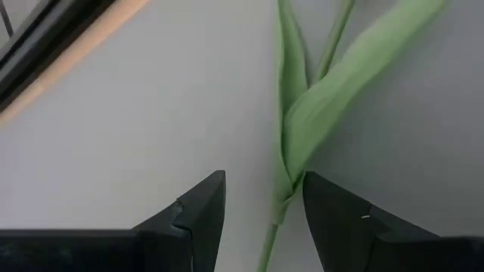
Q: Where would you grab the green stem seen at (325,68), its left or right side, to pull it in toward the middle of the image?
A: left
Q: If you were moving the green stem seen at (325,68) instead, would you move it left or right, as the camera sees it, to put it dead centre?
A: left
